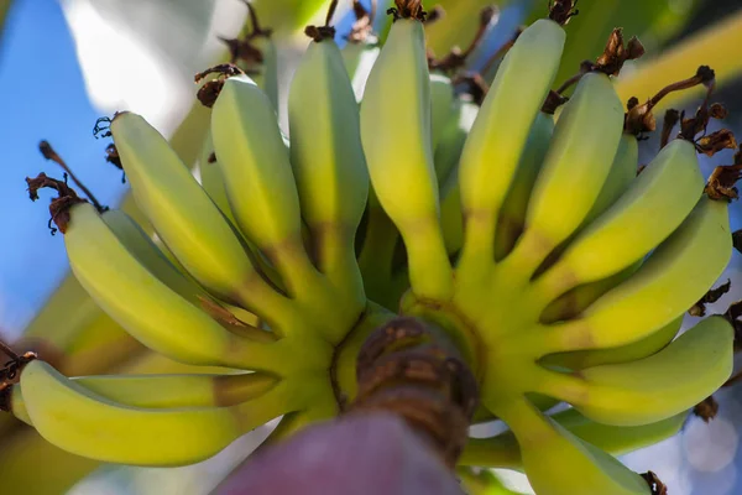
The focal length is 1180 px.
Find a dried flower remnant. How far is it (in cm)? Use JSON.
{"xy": [460, 53], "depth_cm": 77.4}
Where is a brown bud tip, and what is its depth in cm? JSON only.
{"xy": [56, 203], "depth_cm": 56.7}
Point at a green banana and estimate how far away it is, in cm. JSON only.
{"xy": [406, 155], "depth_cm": 53.8}
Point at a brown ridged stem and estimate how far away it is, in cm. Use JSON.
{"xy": [418, 384], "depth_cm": 46.9}
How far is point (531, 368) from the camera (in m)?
0.55
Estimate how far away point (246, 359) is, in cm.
56.2
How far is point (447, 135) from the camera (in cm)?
67.6
